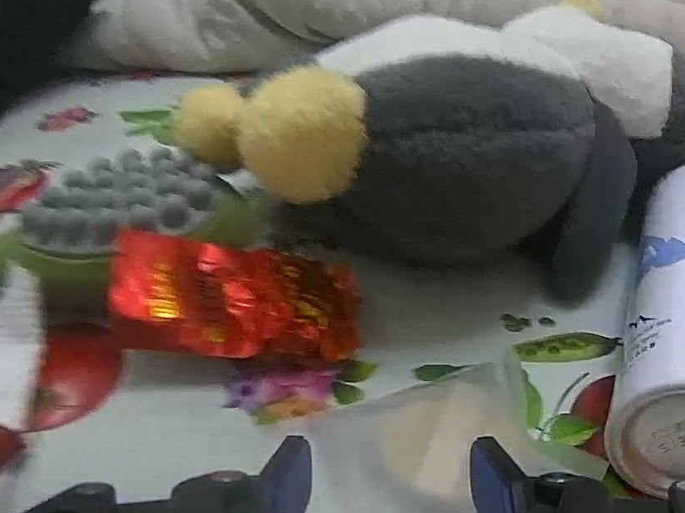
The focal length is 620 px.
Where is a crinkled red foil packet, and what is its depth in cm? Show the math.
Location: (179, 294)
Edges: (110, 287), (356, 311)
Size in the image = √((356 − 110)² + (311 − 287)²) = 247 px
Physical size ≈ 10.1 cm
Depth = focal length × physical size ÷ size in the image = 620 × 10.1 ÷ 247 = 25.4 cm
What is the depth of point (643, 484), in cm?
20.2
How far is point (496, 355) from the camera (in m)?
0.26
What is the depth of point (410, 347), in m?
0.26
